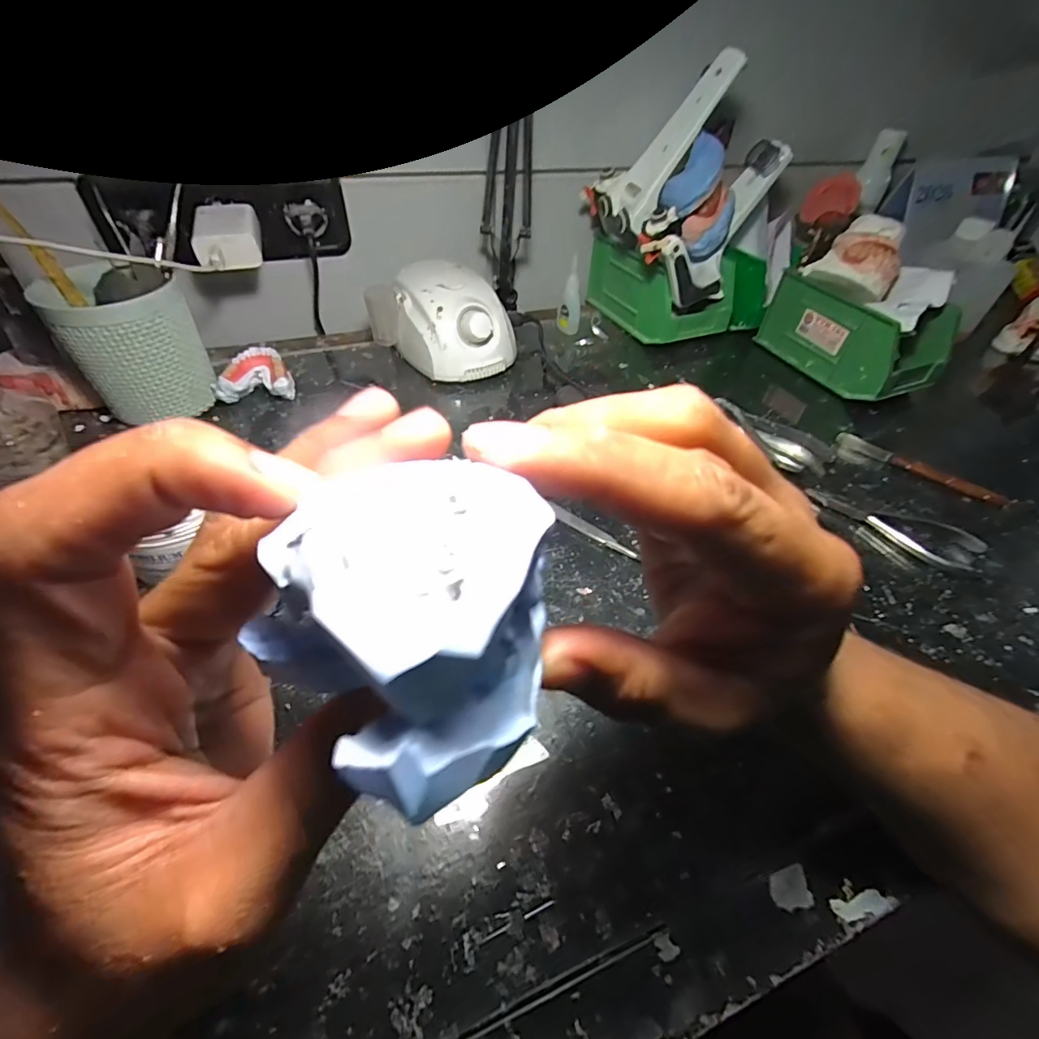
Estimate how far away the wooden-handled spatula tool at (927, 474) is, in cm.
42.7
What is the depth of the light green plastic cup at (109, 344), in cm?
40.3
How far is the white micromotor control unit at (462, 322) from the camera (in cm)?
50.6
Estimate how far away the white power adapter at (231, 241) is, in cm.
44.9
